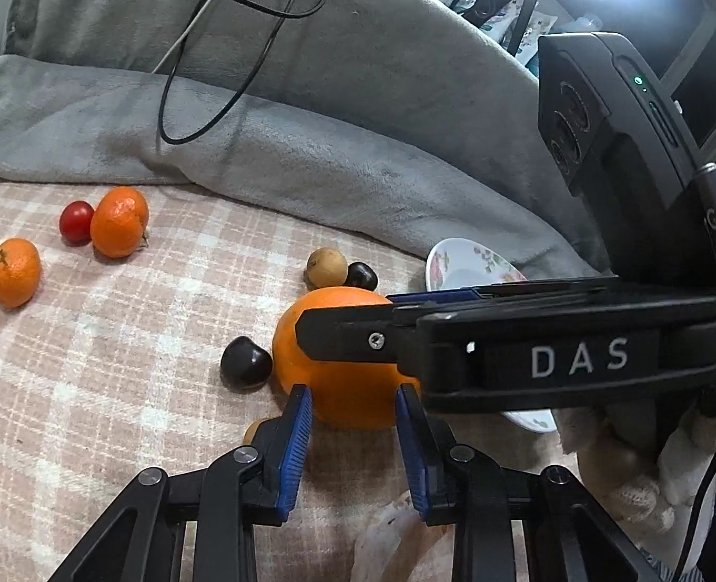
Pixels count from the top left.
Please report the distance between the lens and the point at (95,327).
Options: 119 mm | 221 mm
119 mm
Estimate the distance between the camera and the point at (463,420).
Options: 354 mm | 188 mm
188 mm
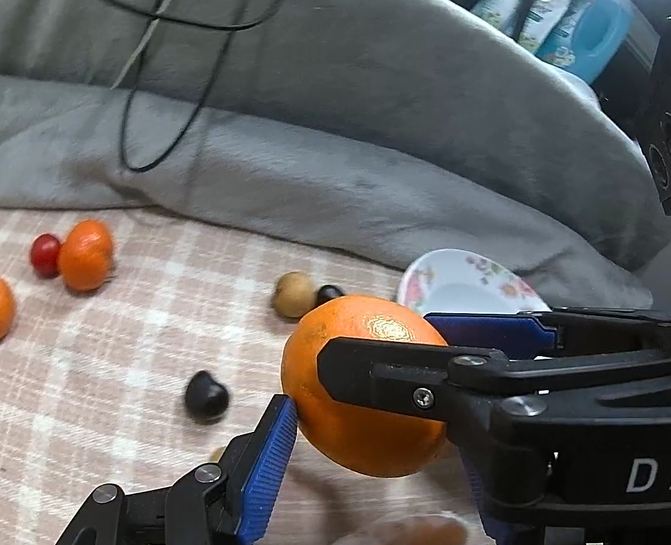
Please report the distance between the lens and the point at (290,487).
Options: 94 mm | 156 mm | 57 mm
156 mm
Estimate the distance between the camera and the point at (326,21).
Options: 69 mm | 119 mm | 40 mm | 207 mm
207 mm
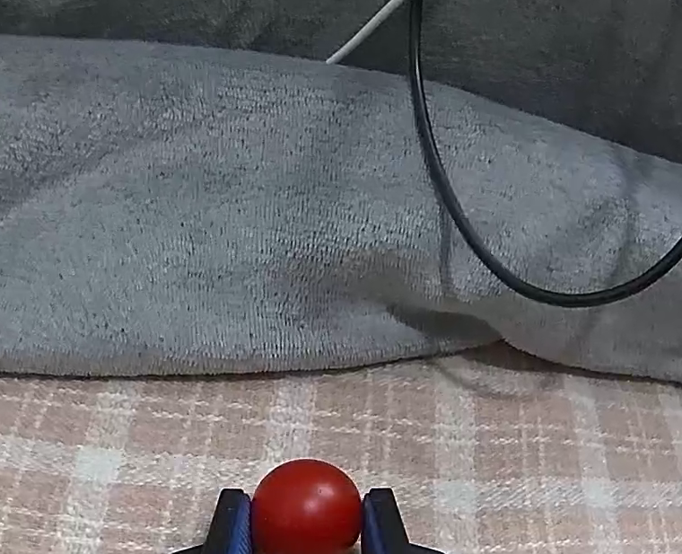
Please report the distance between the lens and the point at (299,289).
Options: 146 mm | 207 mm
146 mm
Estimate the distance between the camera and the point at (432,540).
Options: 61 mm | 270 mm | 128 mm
128 mm
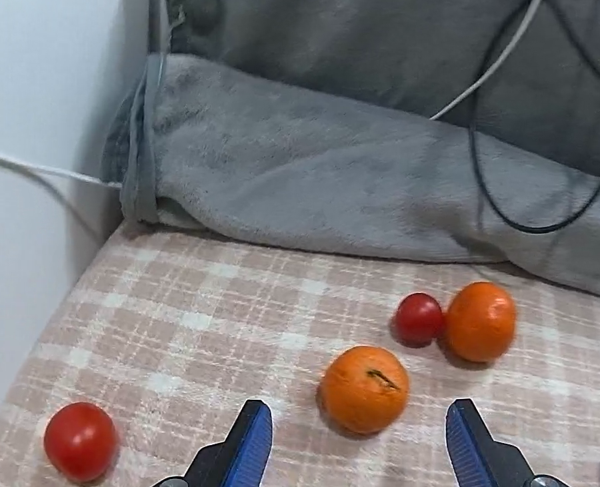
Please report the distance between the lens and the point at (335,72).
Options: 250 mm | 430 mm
250 mm
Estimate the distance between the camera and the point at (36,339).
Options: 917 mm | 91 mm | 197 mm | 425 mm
197 mm
